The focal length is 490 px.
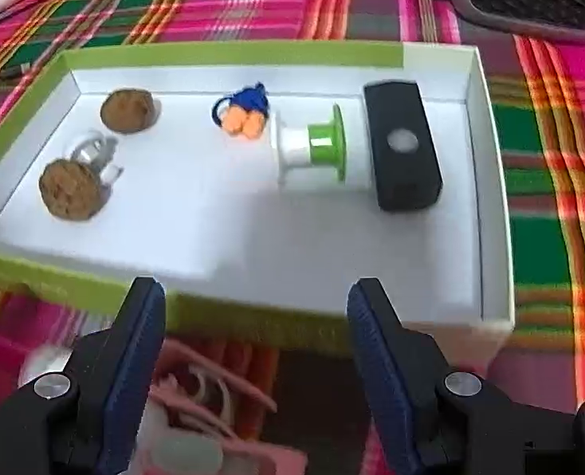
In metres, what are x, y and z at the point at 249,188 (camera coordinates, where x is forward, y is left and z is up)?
(0.222, 0.020, 0.022)

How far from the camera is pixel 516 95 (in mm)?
244

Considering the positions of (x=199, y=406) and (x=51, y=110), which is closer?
(x=199, y=406)

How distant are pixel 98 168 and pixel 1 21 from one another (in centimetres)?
29.4

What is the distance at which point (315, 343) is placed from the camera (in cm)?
16.4

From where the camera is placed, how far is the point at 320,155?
19.6 centimetres

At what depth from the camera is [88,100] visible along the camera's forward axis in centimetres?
27.8

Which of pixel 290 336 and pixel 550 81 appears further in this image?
pixel 550 81

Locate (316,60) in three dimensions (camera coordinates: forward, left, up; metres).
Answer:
(0.235, -0.013, 0.088)

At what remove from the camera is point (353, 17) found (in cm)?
30.3

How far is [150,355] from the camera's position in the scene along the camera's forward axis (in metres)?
0.10

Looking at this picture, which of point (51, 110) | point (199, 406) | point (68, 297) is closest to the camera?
point (199, 406)

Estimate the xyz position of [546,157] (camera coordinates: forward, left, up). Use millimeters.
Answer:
(216, -125, 35)

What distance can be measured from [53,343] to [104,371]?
0.400ft

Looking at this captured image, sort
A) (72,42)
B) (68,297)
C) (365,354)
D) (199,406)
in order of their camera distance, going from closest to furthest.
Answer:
(365,354) < (199,406) < (68,297) < (72,42)

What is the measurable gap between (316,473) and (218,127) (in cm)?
17.3

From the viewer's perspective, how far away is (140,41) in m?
0.31

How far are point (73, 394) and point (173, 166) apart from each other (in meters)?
0.17

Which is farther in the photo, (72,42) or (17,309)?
(72,42)

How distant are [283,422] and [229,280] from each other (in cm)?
6.2

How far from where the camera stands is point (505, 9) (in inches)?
10.08

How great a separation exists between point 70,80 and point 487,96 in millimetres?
238

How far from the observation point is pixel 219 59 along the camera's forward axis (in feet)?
0.80
